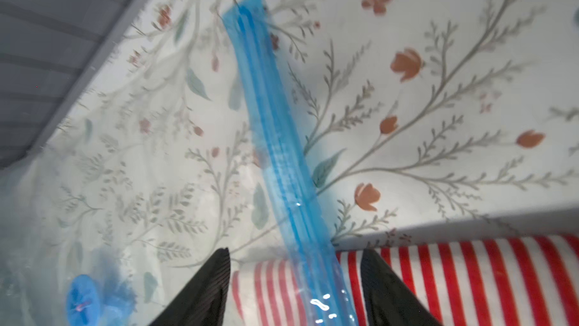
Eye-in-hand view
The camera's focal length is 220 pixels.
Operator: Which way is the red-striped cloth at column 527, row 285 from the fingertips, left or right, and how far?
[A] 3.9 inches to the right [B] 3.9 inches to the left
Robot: [A]
